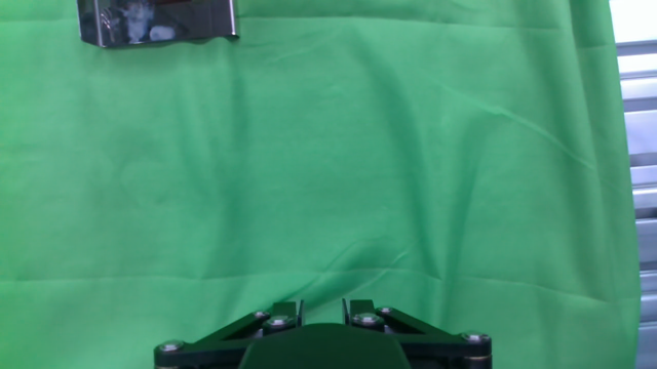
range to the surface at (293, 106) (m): 0.327
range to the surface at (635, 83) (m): 0.329
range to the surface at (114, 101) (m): 0.324
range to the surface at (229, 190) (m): 0.329
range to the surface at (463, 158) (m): 0.329
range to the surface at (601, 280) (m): 0.333
